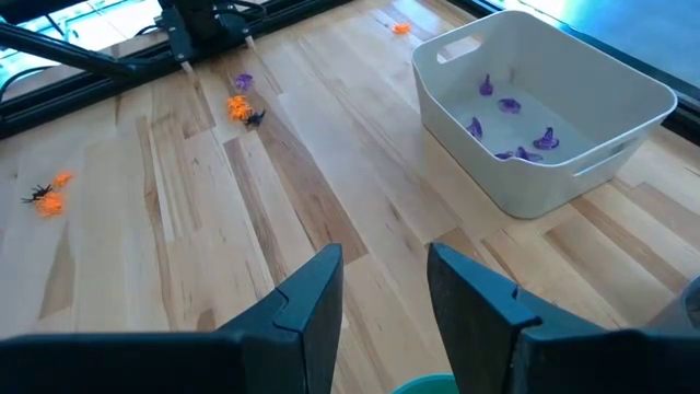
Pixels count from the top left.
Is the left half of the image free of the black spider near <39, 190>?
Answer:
no
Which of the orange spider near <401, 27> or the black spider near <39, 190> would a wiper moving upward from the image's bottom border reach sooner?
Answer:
the black spider
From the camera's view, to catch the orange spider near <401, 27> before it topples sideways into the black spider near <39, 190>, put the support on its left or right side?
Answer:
left
